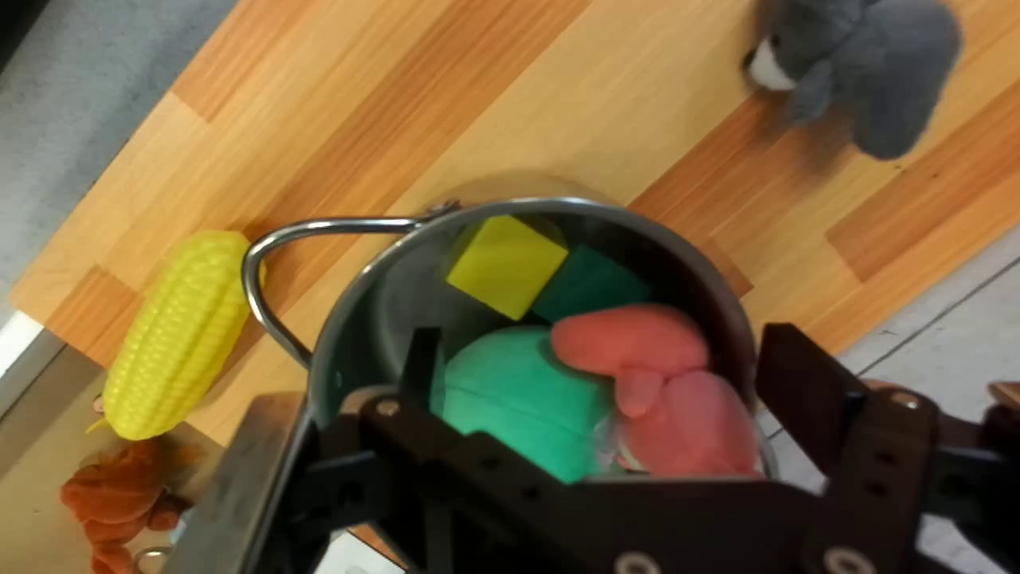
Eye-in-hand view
- how wide the yellow block is? Report lengths in m.
= 0.030
